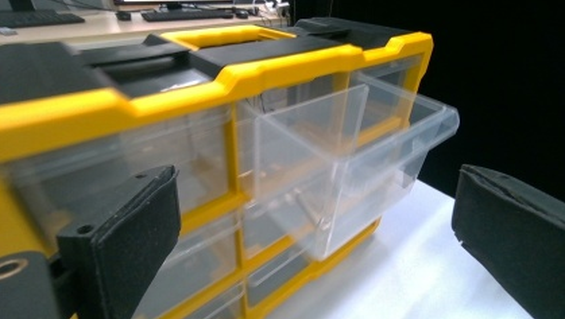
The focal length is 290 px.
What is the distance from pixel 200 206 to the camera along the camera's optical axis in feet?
0.714

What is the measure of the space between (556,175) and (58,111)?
3.313 feet

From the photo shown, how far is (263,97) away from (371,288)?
321mm

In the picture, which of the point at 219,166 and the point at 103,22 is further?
the point at 103,22

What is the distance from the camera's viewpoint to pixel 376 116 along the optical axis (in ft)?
0.830

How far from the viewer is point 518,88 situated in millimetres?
732

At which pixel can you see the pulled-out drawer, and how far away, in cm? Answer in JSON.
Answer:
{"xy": [355, 172], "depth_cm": 15.0}

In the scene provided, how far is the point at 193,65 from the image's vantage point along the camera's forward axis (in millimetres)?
206

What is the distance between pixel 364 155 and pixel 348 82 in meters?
0.134

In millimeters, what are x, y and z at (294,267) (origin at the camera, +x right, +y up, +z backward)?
(16, -138, -375)

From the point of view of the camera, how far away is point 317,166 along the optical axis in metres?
0.154

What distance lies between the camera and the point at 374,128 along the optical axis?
10.21 inches

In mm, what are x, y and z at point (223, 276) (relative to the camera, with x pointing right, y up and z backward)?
(-56, -110, -274)

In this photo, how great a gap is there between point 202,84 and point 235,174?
74mm

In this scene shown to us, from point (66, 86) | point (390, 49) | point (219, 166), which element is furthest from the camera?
point (390, 49)

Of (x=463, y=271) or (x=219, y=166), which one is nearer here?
(x=219, y=166)

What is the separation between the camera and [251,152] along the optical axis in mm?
206

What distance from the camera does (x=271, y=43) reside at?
0.247m
